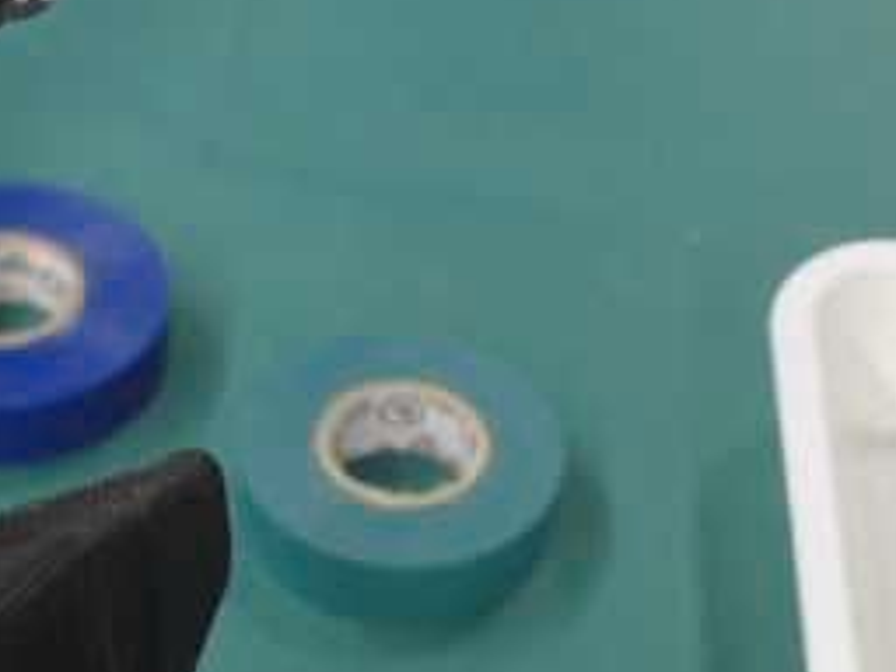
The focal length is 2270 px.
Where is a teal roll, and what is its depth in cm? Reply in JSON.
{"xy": [407, 460], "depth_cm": 50.5}
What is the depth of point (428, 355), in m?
0.51
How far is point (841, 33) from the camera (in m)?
0.66
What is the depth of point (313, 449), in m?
0.48
